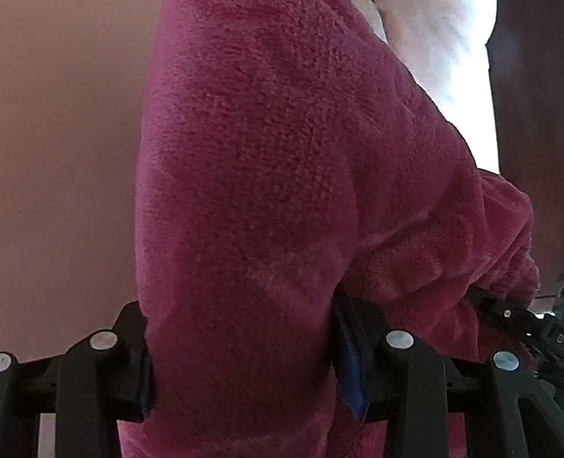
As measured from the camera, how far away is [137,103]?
0.658 ft

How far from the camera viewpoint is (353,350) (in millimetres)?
90

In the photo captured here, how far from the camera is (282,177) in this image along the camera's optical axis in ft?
0.292

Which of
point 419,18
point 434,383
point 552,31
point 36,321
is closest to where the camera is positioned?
point 434,383

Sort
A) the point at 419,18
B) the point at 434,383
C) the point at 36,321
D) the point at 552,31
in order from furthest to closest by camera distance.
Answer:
the point at 552,31, the point at 419,18, the point at 36,321, the point at 434,383

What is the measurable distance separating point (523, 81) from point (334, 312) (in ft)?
3.159

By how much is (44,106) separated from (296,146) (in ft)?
0.509

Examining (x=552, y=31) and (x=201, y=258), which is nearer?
(x=201, y=258)

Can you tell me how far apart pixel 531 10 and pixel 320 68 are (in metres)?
0.986

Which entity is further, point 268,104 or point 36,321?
point 36,321

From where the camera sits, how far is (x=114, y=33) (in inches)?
7.34

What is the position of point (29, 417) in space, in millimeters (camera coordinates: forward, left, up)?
(65, 59, -49)

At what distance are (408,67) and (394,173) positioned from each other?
0.468 m

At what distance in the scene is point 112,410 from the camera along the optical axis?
0.228 ft

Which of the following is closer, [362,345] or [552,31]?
[362,345]

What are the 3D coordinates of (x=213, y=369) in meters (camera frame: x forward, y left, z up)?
(0.089, 0.017, -0.037)

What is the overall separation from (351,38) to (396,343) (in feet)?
0.285

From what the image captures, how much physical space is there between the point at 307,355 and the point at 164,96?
0.080 metres

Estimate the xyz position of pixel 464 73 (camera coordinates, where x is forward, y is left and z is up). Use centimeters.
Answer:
(50.8, -30.4, 24.1)

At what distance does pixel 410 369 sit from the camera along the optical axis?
0.252ft

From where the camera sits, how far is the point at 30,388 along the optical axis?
0.068m

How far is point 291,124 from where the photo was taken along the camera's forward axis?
8.9cm

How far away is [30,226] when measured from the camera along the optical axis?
0.156 metres
